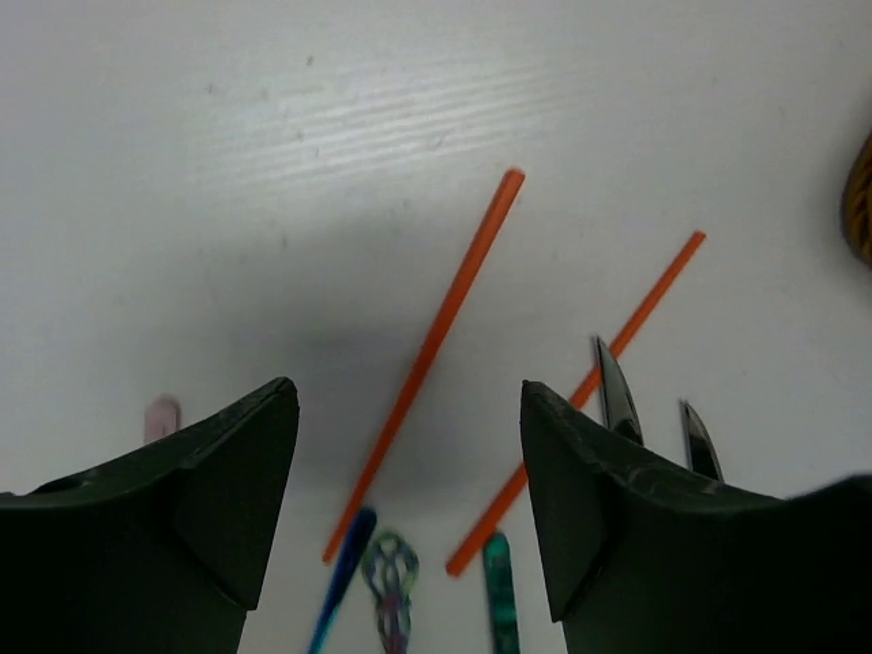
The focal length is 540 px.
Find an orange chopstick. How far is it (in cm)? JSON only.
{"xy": [512, 177], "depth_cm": 21.5}
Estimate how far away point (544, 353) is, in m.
0.234
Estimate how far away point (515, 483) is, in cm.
24.5
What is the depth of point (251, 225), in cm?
20.8
